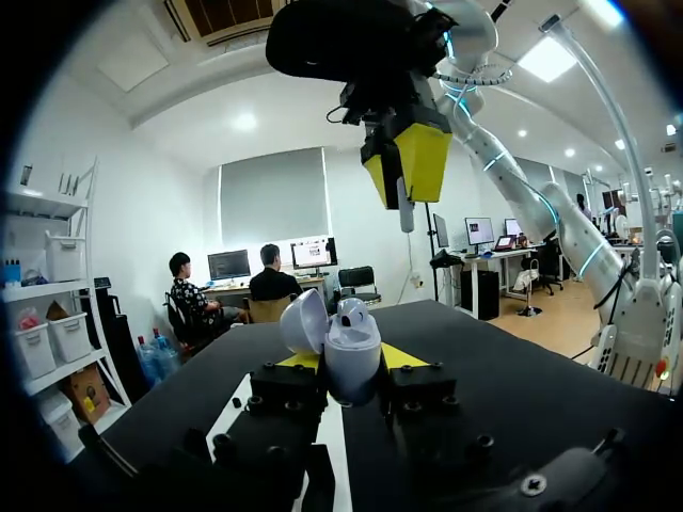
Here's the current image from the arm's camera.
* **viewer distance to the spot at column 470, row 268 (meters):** 2.43
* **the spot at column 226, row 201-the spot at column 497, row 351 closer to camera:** spot at column 497, row 351
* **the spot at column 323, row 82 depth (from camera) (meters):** 1.55
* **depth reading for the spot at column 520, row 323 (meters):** 1.71
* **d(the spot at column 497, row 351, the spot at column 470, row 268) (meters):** 2.44
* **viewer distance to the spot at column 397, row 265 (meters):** 2.97
